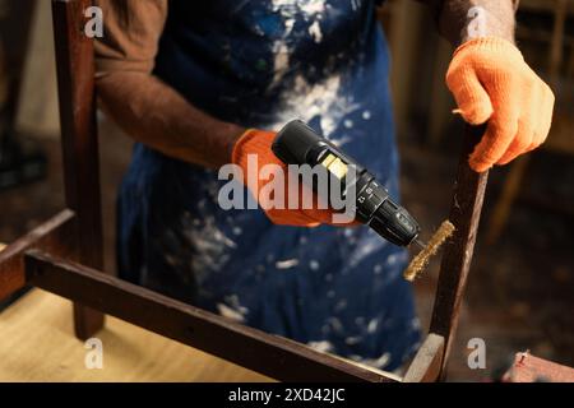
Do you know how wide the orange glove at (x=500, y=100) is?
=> Around 0.12 meters across.
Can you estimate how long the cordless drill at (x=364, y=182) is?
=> 0.19 meters or so.
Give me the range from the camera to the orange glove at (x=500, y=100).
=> 1.18 meters or so.
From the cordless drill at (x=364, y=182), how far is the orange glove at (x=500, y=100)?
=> They're about 0.16 meters apart.
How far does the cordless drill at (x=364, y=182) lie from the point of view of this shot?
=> I'd say 1.24 meters.
